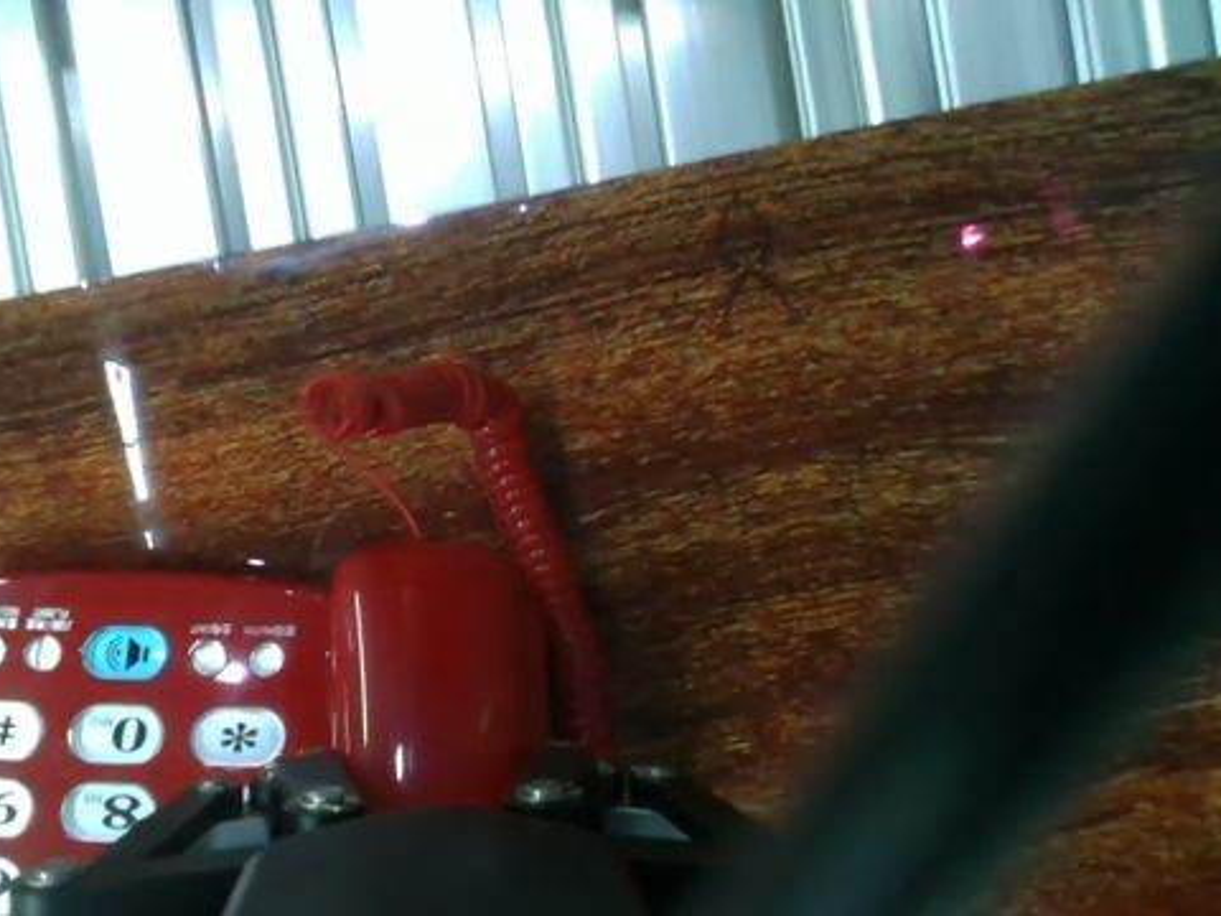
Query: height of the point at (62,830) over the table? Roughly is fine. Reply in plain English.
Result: Its height is 4 cm.
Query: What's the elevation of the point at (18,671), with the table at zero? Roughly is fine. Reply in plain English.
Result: Its height is 3 cm.
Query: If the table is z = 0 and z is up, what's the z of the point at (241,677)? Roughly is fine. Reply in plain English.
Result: It's 3 cm up.
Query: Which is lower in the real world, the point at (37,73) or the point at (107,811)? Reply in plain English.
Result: The point at (37,73) is lower.
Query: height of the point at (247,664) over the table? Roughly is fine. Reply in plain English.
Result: It's 3 cm up.
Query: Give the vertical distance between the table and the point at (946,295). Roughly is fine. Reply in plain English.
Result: It's 0 cm up.
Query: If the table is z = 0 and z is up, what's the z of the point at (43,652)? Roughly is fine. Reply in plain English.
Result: It's 3 cm up.
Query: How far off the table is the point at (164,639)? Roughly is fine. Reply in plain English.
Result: Its height is 3 cm.
